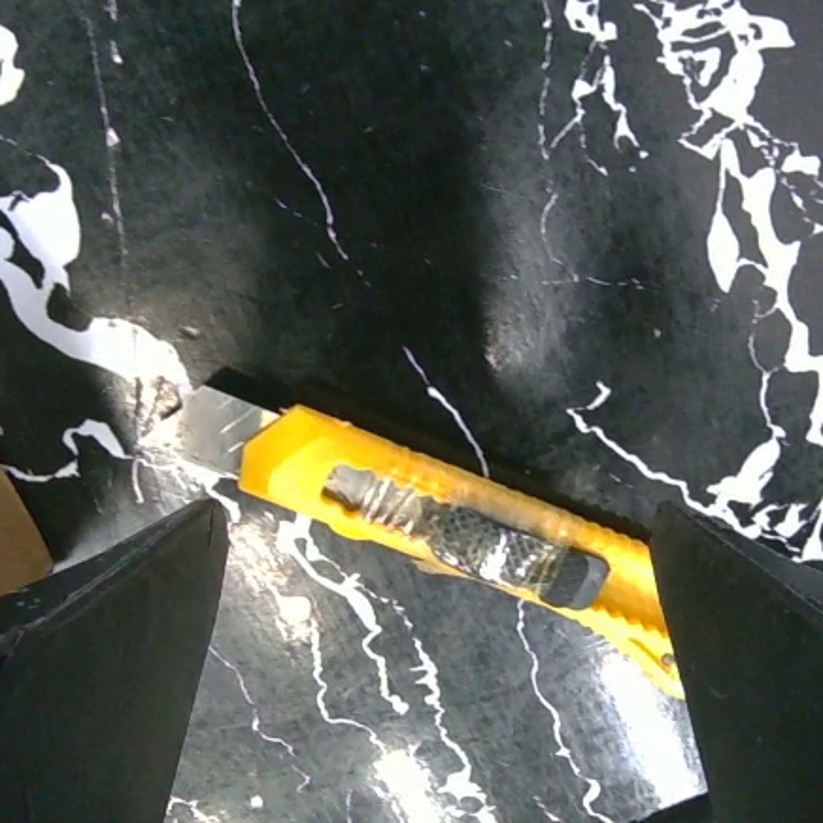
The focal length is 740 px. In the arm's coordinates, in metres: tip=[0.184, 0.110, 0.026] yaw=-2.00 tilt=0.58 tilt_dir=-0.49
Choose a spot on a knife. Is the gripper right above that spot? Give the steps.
Knife: pixel (301, 459)
Where the gripper would land: (435, 501)
Offset right in the image ≈ -0.027 m
Offset up in the image ≈ 0.009 m
Image right, in the arm's axes = (cos(yaw), sin(yaw)) = (cos(-2.00), sin(-2.00)) = (-0.416, -0.909)
Image up, in the arm's axes = (-sin(yaw), cos(yaw)) = (0.909, -0.416)
Move = offset right * image right + offset up * image up = -0.027 * (-0.416, -0.909) + 0.009 * (0.909, -0.416) = (0.019, 0.021) m
Target = tip + move = (0.184, 0.110) + (0.019, 0.021) = (0.203, 0.131) m
Distance to move = sqrt(0.019^2 + 0.021^2) = 0.028 m
Lined up (within 0.02 m)? 0.028 >= 0.02, so no
